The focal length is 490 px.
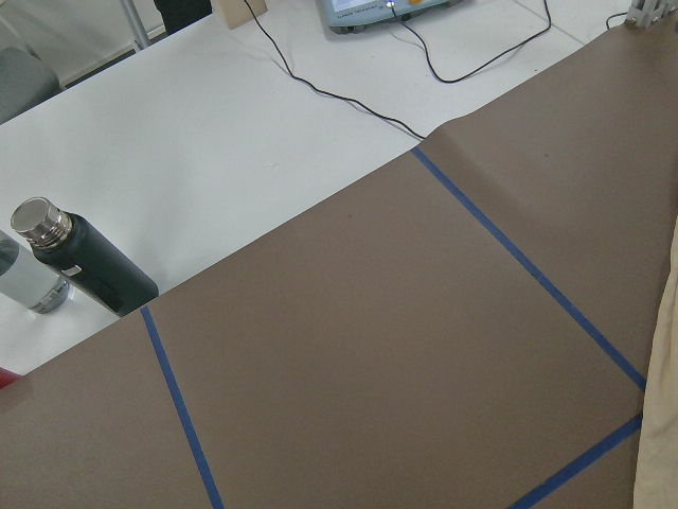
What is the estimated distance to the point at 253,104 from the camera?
91.3 centimetres

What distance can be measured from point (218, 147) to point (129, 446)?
1.734 ft

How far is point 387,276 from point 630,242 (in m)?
0.265

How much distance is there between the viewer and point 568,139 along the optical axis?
2.021ft

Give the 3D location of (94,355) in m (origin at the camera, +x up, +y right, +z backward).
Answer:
(-0.117, -0.292, -0.587)

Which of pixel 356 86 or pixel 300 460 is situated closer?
pixel 300 460

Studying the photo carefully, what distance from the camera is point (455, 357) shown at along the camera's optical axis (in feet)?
1.655

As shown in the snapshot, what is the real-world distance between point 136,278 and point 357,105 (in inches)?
18.35

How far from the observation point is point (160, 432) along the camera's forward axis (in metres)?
0.524

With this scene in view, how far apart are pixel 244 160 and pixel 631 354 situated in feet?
2.084

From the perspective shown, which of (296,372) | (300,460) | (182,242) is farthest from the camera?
(182,242)

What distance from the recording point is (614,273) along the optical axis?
0.518 meters

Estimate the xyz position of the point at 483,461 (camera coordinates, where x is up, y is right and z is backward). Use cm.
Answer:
(-18.7, 13.2, -45.1)

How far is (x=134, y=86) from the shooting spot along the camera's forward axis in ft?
3.306

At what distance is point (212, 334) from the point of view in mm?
570

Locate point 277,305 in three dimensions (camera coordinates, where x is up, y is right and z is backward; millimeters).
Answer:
(-56, -73, -574)

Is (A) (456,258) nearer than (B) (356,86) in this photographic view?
Yes

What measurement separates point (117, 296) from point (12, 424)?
0.190 meters

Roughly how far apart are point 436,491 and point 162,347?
33.9 centimetres

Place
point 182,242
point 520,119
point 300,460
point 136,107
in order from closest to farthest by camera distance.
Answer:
point 300,460 < point 520,119 < point 182,242 < point 136,107

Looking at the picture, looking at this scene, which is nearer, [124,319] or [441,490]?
[441,490]

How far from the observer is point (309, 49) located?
0.966m

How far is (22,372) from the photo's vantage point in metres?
0.715
